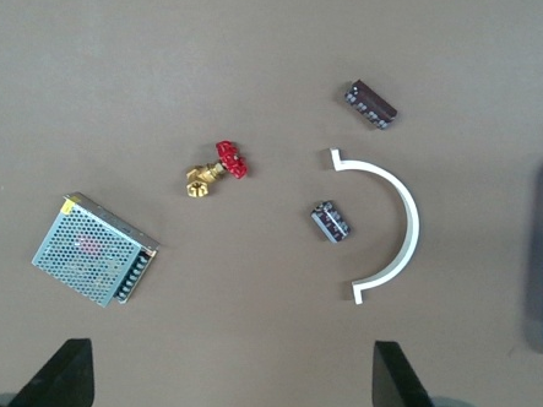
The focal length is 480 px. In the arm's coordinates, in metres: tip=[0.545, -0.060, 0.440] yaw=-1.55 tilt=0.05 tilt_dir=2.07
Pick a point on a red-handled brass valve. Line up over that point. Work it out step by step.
Red-handled brass valve: at (202, 175)
Spot straight below the gripper: (269, 197)
Gap right in the picture ≈ -0.079 m
Gap up in the picture ≈ 0.033 m
Picture right, in the arm's axes = (cos(yaw), sin(yaw)) = (cos(-1.55), sin(-1.55)) = (0.021, -1.000)
Picture up, in the arm's axes = (-sin(yaw), cos(yaw)) = (1.000, 0.021)
Move = gap right × picture right + gap up × picture up = -0.079 × (0.021, -1.000) + 0.033 × (1.000, 0.021) = (0.031, 0.080) m
Goal = tip + move = (0.545, -0.060) + (0.031, 0.080) = (0.576, 0.020) m
Length of the move = √(0.031² + 0.080²) = 0.086 m
Lined up to begin with (within 0.02 m)? 0.086 ≥ 0.02, so no
